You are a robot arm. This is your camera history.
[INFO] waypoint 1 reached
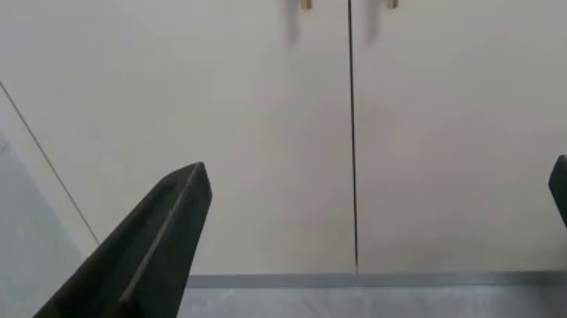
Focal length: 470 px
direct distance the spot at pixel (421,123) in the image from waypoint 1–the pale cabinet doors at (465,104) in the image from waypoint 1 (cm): 6
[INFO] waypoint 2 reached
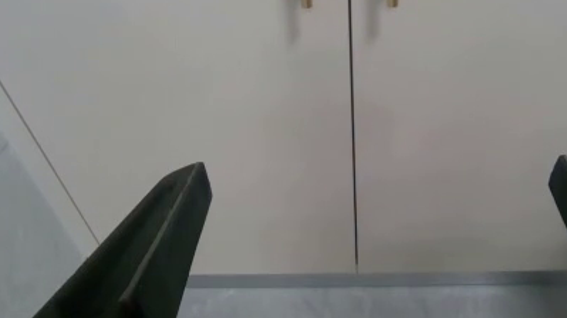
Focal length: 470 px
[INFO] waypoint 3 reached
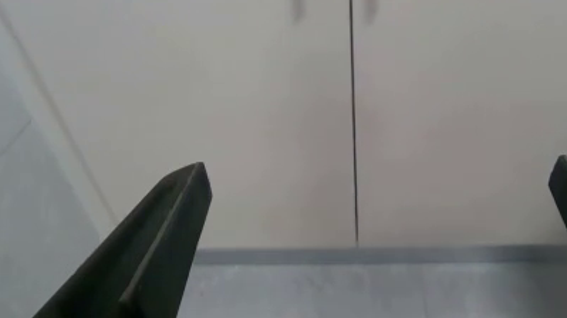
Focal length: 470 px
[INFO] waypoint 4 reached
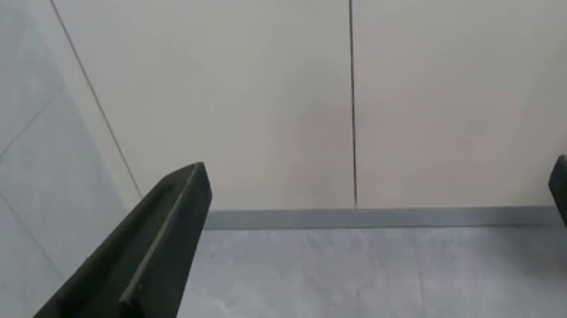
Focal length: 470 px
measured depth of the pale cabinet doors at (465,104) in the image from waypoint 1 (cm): 52
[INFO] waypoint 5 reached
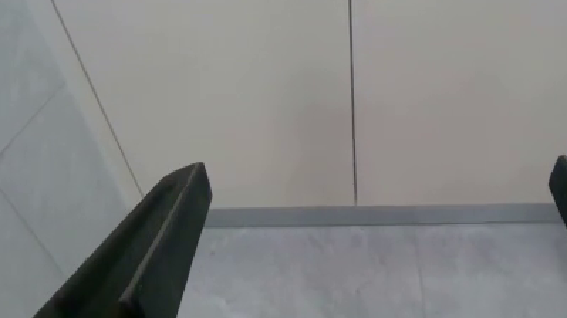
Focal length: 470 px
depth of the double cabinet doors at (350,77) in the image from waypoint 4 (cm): 70
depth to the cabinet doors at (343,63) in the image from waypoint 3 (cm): 57
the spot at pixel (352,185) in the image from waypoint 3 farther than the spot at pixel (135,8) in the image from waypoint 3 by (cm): 14
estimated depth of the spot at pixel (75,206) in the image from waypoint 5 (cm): 76
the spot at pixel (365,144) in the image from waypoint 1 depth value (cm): 57
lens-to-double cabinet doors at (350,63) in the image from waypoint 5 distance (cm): 68
